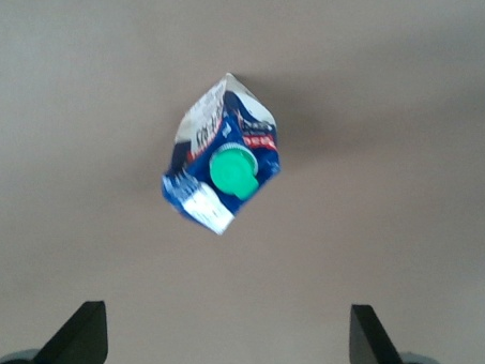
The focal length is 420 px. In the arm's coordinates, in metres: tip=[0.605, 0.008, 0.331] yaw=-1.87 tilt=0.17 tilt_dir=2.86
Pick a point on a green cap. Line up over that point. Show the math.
Green cap: pixel (231, 163)
Going straight down, the gripper lands at: (241, 193)
Offset right in the picture: about -0.006 m
Offset up in the picture: about 0.022 m
Picture right, in the arm's axes = (cos(yaw), sin(yaw)) = (cos(-1.87), sin(-1.87)) = (-0.295, -0.956)
Picture up, in the arm's axes = (-sin(yaw), cos(yaw)) = (0.956, -0.295)
Move = offset right * picture right + offset up * picture up = -0.006 * (-0.295, -0.956) + 0.022 * (0.956, -0.295) = (0.023, -0.001) m
New position = tip + move = (0.605, 0.008) + (0.023, -0.001) = (0.628, 0.007) m
Distance to move = sqrt(0.023^2 + (-0.001)^2) = 0.023 m
Lined up before the move (within 0.02 m)? 0.023 >= 0.02, so no
